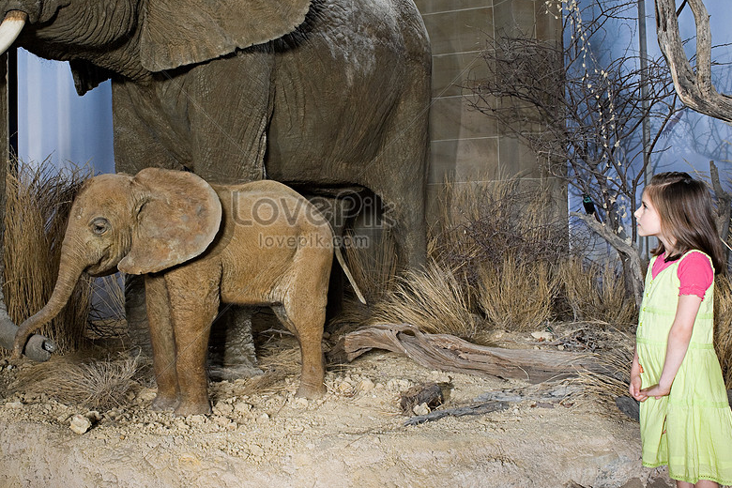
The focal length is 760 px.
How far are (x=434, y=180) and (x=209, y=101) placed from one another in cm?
420

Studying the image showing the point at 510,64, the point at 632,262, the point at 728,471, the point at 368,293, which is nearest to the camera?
the point at 728,471

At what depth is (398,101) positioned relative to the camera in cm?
447

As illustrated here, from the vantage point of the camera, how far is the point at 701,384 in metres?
2.35

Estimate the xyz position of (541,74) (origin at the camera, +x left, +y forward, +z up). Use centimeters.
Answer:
(-137, 609, 134)

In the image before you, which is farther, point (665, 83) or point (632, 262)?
point (665, 83)

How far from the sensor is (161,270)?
262 cm

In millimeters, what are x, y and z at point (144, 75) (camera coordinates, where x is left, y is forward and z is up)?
(953, 3203, 723)

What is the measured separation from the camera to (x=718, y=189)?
440 cm

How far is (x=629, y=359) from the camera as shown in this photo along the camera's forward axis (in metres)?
3.37

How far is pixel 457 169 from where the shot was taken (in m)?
7.20

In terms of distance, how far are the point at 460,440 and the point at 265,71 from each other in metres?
1.73

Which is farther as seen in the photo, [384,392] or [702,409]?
[384,392]

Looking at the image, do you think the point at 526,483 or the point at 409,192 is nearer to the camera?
the point at 526,483

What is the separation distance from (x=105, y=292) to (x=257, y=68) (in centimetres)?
310

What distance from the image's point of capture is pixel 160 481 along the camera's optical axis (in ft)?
7.91

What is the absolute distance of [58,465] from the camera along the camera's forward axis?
2.48 meters

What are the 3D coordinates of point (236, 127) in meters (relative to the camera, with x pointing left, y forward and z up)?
(0.56, 3.24, 0.50)

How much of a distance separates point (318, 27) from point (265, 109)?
61 cm

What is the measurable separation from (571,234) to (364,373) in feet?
10.3

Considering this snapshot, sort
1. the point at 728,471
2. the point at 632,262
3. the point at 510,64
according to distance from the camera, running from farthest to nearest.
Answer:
the point at 510,64 > the point at 632,262 > the point at 728,471

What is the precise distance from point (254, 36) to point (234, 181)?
2.02 feet

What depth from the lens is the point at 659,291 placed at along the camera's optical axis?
93.7 inches
